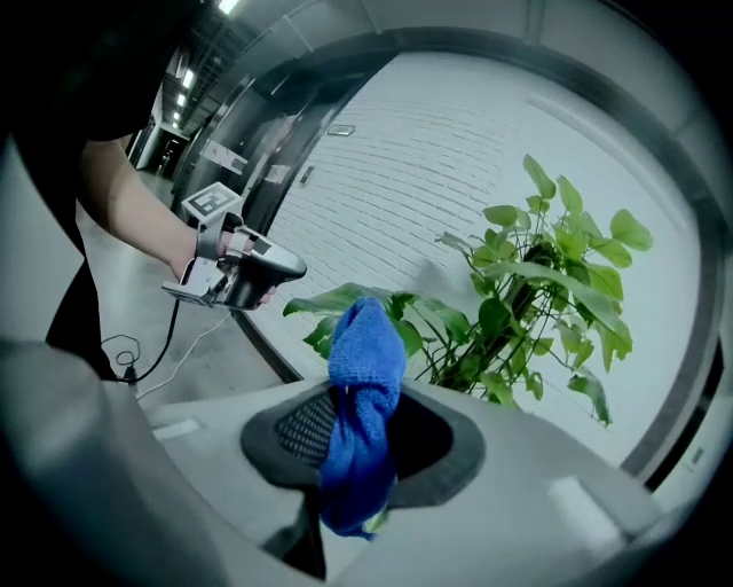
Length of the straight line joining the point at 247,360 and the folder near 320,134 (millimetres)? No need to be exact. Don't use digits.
not in the image

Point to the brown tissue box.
can't see any brown tissue box

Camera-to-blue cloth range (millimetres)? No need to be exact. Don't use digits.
eighty-three millimetres

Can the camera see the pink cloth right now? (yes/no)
no

